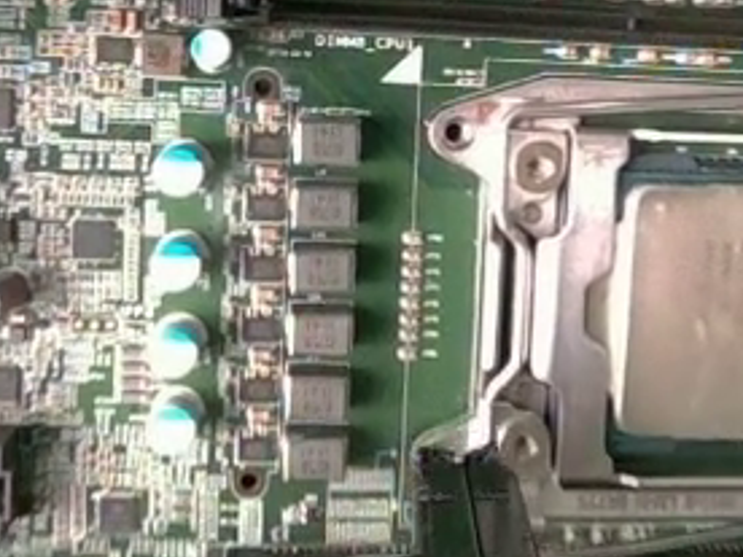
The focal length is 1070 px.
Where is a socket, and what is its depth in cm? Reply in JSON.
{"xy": [714, 289], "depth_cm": 17.9}
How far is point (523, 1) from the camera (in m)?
0.180
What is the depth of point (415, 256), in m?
0.182
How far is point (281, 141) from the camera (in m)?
0.178
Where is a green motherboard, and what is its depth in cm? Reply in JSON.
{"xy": [63, 286], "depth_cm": 17.7}
